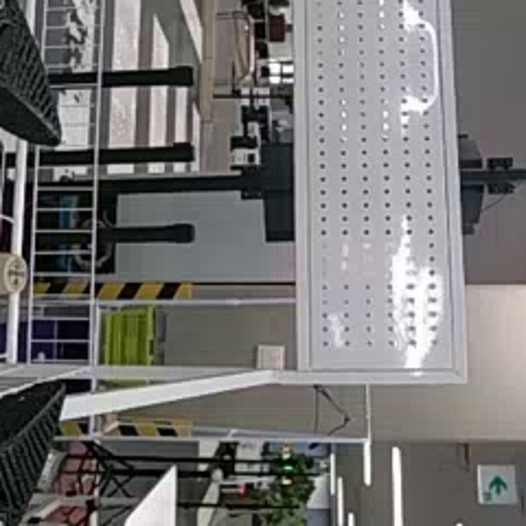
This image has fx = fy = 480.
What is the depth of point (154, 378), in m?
0.540
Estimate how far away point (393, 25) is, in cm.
60.4
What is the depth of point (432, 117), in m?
0.578
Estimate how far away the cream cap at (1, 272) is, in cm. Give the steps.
Real size: about 3.0 cm
Edge pixels: (1, 253), (1, 294)
Size in the image = 294 - 253 = 41 px
Depth = focal length * real size / size in the image = 480 * 3.0 / 41 = 35.1 cm
